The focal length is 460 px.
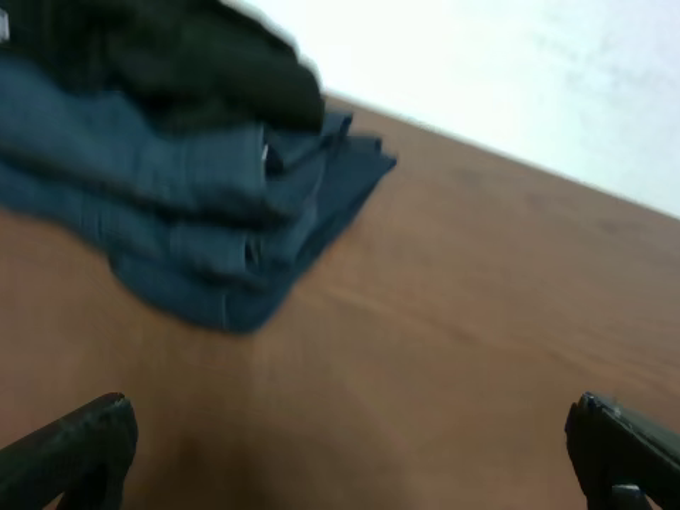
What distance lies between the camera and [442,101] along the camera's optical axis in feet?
1.868

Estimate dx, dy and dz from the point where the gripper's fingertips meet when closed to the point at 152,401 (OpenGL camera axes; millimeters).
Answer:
(-93, -37, -129)

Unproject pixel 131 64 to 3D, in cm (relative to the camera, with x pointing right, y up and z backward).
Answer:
(-11.7, 10.6, -25.9)

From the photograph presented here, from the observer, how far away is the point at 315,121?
32.8cm

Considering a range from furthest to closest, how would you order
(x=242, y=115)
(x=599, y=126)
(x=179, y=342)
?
(x=599, y=126), (x=242, y=115), (x=179, y=342)

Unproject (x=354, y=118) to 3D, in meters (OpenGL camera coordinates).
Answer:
(0.018, 0.161, -0.543)

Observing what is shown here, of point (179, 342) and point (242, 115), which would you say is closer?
point (179, 342)

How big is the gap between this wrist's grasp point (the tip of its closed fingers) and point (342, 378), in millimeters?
177

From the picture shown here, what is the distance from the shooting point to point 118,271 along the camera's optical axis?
10.51 inches

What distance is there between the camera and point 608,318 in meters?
0.400

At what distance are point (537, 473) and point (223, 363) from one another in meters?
0.190

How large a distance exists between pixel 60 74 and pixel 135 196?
97 mm

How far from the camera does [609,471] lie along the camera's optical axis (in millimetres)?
81

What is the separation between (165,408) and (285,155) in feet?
0.533

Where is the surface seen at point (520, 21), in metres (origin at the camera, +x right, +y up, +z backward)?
(0.202, 0.261, -0.506)

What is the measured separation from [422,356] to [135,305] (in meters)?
0.178

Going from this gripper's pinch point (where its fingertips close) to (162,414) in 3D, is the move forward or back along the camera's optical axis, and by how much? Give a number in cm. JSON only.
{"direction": "forward", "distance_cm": 12.6}

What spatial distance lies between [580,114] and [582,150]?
0.174ft

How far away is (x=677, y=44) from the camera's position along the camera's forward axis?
1.661 feet

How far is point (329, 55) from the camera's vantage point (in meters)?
0.547

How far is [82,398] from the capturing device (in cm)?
21.6

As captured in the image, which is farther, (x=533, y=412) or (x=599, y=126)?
(x=599, y=126)

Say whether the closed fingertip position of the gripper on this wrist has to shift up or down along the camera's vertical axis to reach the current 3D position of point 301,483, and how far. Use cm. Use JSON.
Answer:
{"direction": "down", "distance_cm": 7.4}

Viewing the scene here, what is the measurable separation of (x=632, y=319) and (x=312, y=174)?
322mm

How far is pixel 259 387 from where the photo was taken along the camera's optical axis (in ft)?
0.813

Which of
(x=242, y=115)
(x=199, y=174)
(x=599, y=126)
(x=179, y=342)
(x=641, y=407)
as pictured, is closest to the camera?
(x=199, y=174)
